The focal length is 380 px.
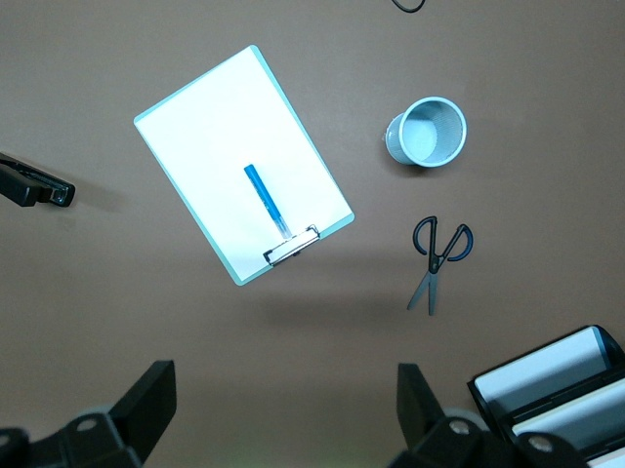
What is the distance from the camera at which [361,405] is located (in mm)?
651

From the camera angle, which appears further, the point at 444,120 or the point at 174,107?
the point at 174,107

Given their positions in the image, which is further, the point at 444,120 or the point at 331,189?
the point at 331,189

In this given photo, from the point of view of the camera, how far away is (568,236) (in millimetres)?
613

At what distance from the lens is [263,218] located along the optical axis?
1.980ft

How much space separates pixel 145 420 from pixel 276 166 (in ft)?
1.638

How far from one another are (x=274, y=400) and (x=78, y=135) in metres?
0.538

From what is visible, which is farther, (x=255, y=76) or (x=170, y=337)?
(x=170, y=337)

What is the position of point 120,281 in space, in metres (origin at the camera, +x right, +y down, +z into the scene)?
(-0.320, 0.075, 0.618)

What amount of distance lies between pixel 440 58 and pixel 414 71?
0.044m

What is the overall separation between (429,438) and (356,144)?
52.8cm

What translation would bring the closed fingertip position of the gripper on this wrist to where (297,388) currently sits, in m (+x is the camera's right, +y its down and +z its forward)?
(-0.019, 0.202, 0.482)

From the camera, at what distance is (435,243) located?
24.05 inches

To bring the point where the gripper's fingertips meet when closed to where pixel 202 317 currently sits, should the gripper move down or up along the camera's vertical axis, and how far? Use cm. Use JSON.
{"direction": "down", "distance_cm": 7.6}

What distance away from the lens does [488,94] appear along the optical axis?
0.581 m

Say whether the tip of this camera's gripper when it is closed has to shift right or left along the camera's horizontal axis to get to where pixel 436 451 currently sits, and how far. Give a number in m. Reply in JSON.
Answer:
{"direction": "right", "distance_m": 0.041}

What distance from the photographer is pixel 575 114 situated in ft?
1.924

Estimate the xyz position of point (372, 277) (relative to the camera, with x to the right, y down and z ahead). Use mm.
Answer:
(94, 68, 620)

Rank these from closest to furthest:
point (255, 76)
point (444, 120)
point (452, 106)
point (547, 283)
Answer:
point (452, 106), point (444, 120), point (255, 76), point (547, 283)

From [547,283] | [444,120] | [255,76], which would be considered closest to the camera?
[444,120]

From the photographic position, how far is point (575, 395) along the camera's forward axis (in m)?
0.534

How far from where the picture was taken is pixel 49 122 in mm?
582

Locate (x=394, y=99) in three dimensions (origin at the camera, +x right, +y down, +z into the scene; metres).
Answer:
(0.122, -0.210, 0.582)

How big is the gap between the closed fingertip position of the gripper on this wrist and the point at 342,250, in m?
0.455

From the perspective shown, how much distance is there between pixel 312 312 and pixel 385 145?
0.294 m

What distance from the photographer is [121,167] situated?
0.592m

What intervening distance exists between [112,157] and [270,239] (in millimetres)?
278
